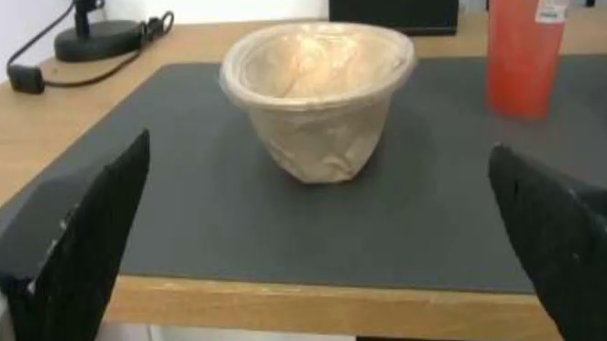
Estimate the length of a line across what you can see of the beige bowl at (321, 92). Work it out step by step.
True size ≈ 13.2 cm
Edge pixels: (230, 50), (383, 122)
Size in pixels = sqrt((383 - 230)^2 + (122 - 50)^2) = 169 px
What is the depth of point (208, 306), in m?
0.271
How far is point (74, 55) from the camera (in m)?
0.698
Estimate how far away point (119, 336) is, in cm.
116.0
